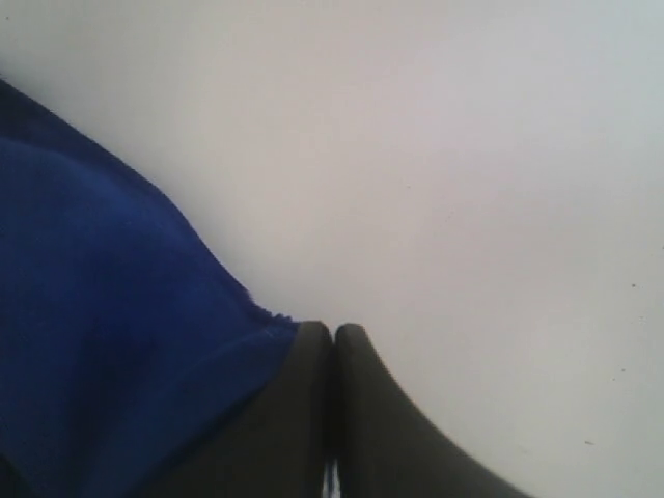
From the spot at pixel [111, 94], how far is the spot at pixel [492, 374], in inches? 8.9 inches
How far does the camera sit from the spot at pixel [329, 113], in inches? 9.9 inches
Find the distance between the spot at pixel [492, 374] and the camera. Give it in inches. 10.5 inches
